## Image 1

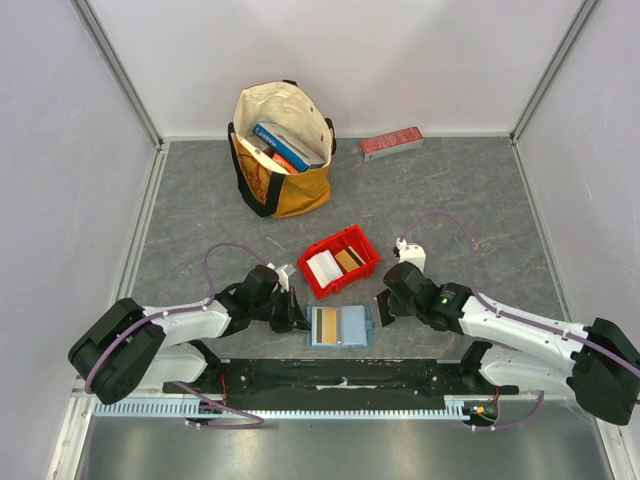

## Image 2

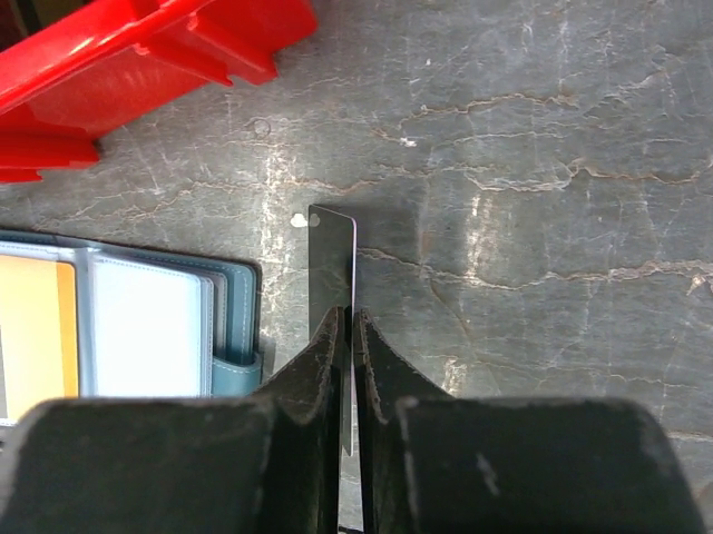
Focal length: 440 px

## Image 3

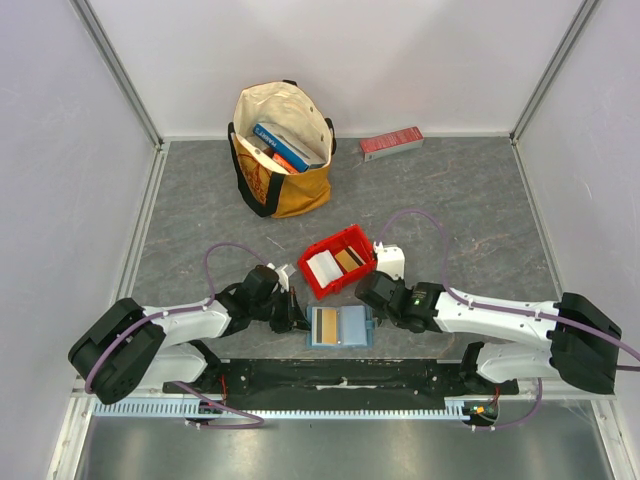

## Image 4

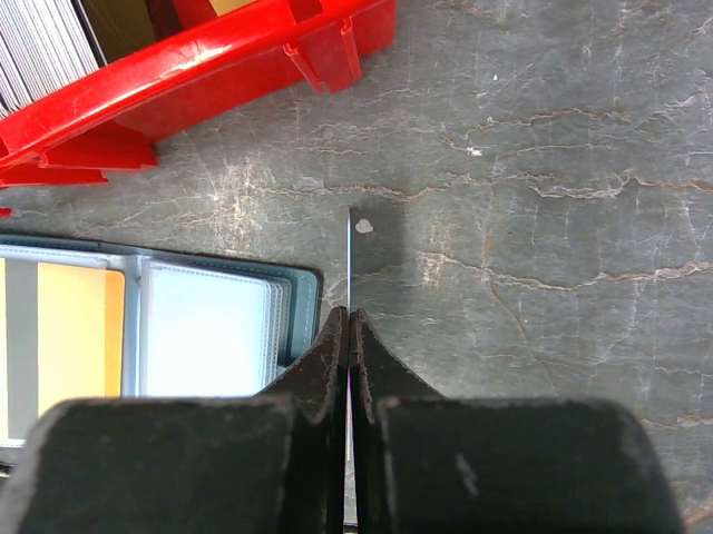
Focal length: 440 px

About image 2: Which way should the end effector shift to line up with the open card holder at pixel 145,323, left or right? Left
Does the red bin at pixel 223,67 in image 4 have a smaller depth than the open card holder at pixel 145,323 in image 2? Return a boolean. True
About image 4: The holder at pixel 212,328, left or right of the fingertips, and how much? 6 centimeters to the left
